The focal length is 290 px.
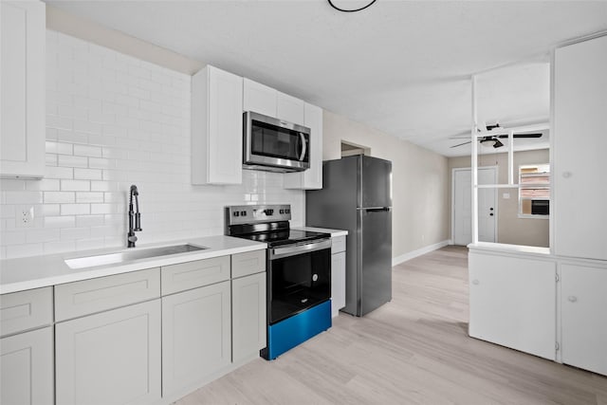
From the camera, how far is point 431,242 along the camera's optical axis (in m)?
6.94

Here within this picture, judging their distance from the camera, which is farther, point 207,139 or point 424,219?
point 424,219

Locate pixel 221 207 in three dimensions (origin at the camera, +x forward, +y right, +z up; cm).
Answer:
(270, -76, -4)

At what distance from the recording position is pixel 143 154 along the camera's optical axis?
2217 millimetres

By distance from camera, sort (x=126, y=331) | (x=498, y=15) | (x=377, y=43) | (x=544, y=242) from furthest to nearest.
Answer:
(x=544, y=242)
(x=377, y=43)
(x=498, y=15)
(x=126, y=331)

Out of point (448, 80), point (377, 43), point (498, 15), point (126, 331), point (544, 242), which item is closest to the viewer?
point (126, 331)

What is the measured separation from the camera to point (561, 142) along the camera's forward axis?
7.36 feet

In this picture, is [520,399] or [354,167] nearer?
[520,399]

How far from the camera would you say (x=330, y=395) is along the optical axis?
1.89 metres

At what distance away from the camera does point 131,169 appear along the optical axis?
84.5 inches

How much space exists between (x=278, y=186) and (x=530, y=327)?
259 centimetres

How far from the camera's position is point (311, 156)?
3.16m

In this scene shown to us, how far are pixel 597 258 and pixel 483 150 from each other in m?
5.34

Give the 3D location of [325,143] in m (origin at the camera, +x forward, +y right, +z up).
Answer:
(3.86, 0.30, 0.78)

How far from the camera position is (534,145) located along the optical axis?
6.03m

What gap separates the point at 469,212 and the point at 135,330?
7903 millimetres

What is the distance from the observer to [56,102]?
6.02 ft

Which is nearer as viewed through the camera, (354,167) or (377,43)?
(377,43)

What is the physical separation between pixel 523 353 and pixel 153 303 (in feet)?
9.38

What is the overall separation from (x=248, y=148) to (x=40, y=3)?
1455 millimetres

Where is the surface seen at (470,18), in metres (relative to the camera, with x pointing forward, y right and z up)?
(1.92, 1.10, 1.21)

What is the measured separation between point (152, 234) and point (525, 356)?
3146 millimetres

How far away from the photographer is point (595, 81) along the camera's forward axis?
211 centimetres
